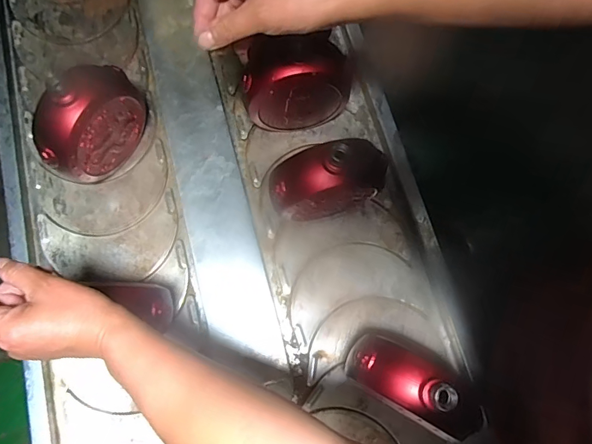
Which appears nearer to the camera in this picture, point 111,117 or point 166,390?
point 166,390

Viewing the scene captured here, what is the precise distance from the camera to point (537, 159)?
4.360 feet

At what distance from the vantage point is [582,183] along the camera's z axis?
51.24 inches

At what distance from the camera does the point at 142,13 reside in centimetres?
66.0

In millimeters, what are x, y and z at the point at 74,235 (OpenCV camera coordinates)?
(-293, 18, 542)

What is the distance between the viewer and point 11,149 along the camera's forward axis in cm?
55.8

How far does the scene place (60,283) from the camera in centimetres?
33.1

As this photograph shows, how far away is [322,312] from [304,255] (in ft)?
0.257

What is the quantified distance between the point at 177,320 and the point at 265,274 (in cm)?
12.8

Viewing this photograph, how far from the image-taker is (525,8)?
31.9 centimetres

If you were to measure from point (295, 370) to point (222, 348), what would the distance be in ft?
0.321

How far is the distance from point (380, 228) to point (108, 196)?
1.228ft

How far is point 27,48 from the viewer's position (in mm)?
606

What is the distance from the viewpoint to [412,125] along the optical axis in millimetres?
1367

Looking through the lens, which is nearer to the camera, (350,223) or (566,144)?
(350,223)

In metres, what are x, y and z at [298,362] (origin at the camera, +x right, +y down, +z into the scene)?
(0.003, 0.181, 0.529)

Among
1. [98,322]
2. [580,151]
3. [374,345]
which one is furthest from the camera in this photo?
[580,151]

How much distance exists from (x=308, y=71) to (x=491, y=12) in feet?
0.697

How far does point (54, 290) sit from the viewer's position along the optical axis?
325 mm

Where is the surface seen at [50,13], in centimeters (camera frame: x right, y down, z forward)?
(-37.2, -31.5, 63.5)

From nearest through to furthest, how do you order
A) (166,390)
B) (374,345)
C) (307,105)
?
(166,390) → (374,345) → (307,105)

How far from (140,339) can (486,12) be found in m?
0.364
